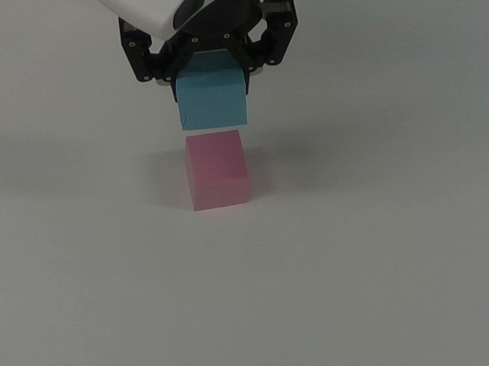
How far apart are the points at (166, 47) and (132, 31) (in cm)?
4.6
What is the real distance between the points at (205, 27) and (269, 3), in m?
0.075
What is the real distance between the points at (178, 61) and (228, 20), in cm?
8.0
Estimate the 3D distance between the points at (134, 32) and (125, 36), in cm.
0.8
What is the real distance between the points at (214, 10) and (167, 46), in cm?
10.5
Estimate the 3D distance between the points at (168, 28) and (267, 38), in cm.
18.4
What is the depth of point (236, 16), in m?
0.591
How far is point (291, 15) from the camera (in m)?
0.637
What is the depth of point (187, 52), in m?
0.651
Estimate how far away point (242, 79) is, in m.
0.709
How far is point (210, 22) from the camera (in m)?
0.589
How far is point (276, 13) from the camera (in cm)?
64.0
